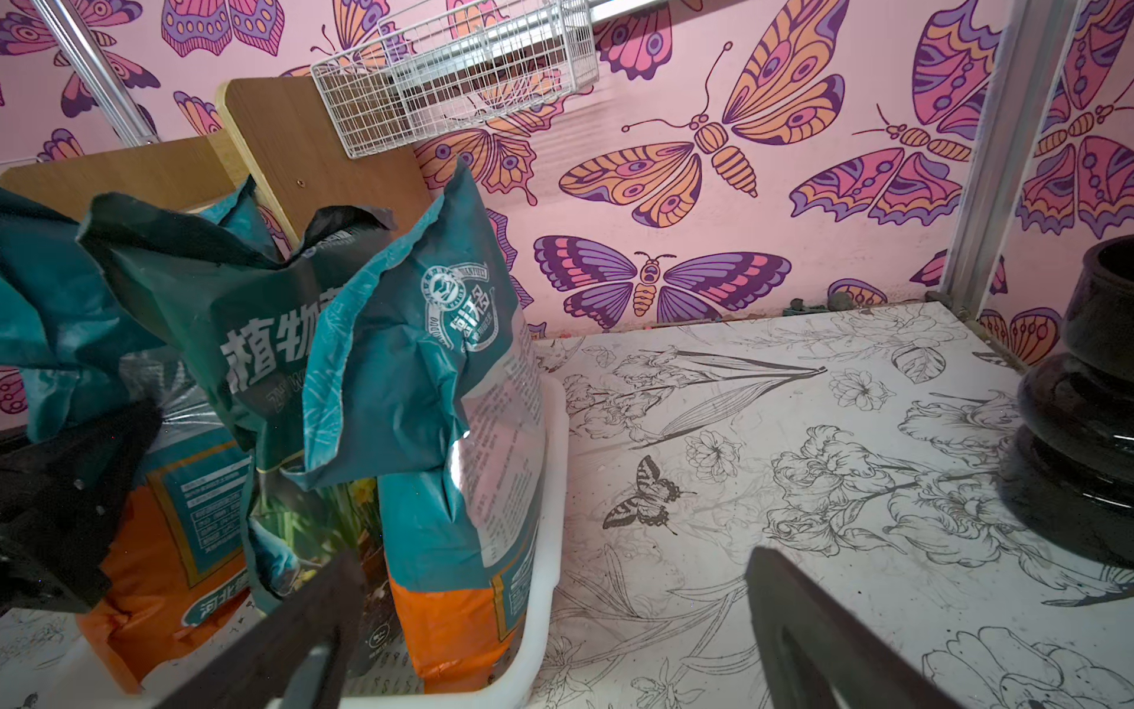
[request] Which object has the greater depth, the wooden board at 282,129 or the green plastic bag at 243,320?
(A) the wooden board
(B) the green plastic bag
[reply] (A) the wooden board
